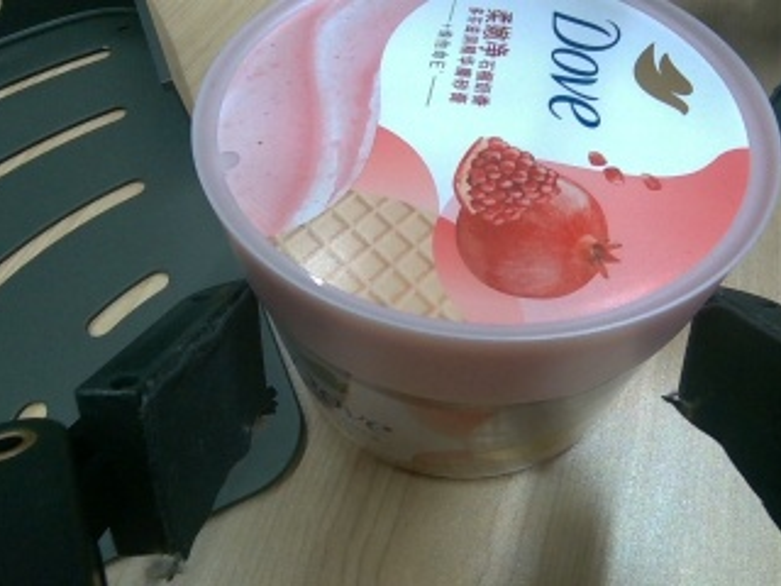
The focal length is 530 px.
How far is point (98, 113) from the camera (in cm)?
19.4
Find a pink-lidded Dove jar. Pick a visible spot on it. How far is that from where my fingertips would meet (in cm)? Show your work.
Where the fingertips would meet: pixel (470, 328), depth ~ 11.4 cm
Pink-lidded Dove jar: pixel (491, 164), depth ~ 7.3 cm
Ahead = object depth - fingertip depth = 7.3 - 11.4 = -4.1 cm
Right of the fingertips ~ 0.0 cm
Down from the fingertips ~ -2.5 cm
Total distance = sqrt(ahead**2 + right**2 + down**2) = sqrt((-4.1)**2 + 0.0**2 + (-2.5)**2) = 4.8 cm
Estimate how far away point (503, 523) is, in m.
0.120
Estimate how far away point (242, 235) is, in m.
0.068
